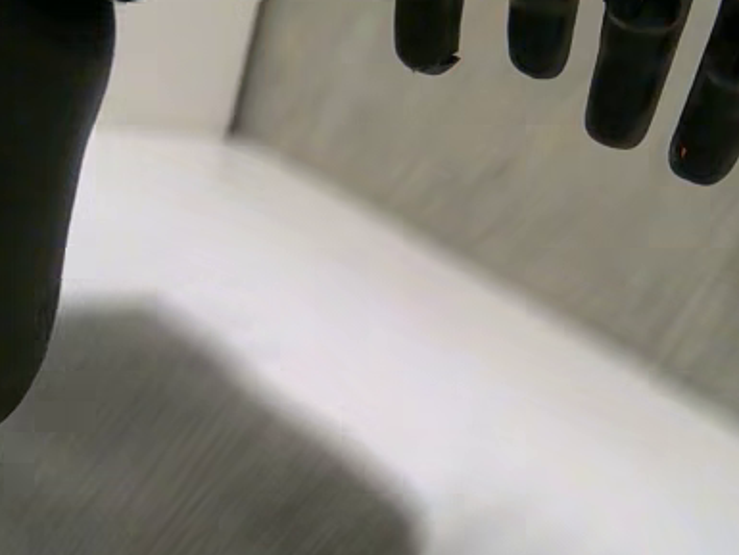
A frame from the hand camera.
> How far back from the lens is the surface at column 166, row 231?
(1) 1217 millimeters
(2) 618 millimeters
2
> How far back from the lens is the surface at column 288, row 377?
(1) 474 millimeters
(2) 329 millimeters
1
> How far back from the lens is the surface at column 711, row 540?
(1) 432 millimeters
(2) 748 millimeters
1
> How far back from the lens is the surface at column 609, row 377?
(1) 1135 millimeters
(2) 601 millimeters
2
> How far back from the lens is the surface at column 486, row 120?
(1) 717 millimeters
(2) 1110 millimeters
1
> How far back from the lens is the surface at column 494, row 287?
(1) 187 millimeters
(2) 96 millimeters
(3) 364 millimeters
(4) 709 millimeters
4
